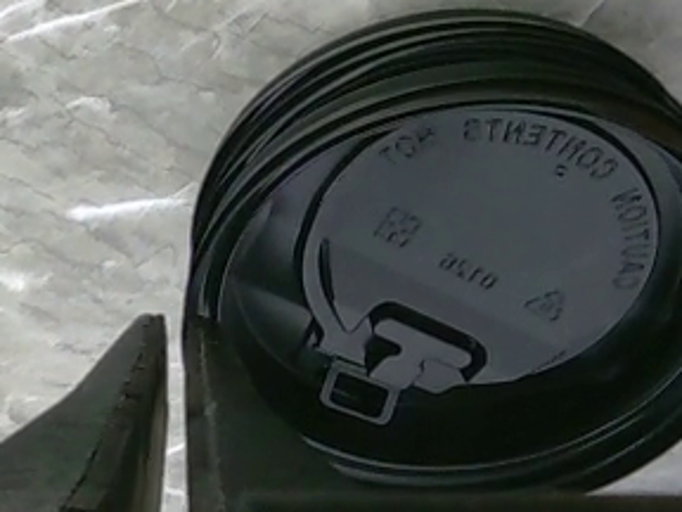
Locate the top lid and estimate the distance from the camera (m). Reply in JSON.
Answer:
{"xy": [489, 266], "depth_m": 0.166}

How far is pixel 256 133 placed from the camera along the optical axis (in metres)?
0.15

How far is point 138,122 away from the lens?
17.7 cm

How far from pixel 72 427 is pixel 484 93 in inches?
3.04

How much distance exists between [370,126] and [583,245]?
48mm

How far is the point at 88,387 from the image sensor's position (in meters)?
0.11

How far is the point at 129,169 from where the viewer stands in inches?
7.27

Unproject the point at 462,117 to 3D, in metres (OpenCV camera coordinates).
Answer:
(0.018, -0.022, 0.148)

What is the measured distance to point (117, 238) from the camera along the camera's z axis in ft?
0.65

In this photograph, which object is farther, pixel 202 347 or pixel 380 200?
pixel 380 200

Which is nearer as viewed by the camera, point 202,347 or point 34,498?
point 34,498

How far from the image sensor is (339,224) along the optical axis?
0.16 m

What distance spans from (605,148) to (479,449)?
6.8 cm

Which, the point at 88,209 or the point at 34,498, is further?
the point at 88,209

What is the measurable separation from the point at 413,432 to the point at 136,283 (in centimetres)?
6.8

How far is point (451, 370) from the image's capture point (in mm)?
181

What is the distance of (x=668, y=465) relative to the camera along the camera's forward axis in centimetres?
24.9

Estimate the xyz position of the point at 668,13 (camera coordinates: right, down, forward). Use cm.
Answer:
(5.5, -4.1, 16.4)
